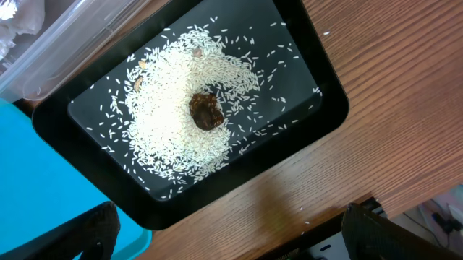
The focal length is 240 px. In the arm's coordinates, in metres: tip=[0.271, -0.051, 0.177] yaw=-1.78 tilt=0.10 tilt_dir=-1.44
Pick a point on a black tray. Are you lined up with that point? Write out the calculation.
Black tray: at (155, 212)
Going straight down, the gripper lands at: (215, 98)
Error right in the image ≈ -0.081 m
Error up in the image ≈ -0.146 m
Image right, in the arm's axes = (cos(yaw), sin(yaw)) = (cos(-1.78), sin(-1.78)) = (-0.208, -0.978)
Image up, in the arm's axes = (-sin(yaw), cos(yaw)) = (0.978, -0.208)
Move = error right × image right + error up × image up = -0.081 × (-0.208, -0.978) + (-0.146) × (0.978, -0.208) = (-0.126, 0.110) m
Goal = tip + move = (0.271, -0.051) + (-0.126, 0.110) = (0.145, 0.059) m
Distance to move = √((-0.126)² + 0.110²) = 0.167 m
Lined up (within 0.02 m)? 0.167 ≥ 0.02, so no
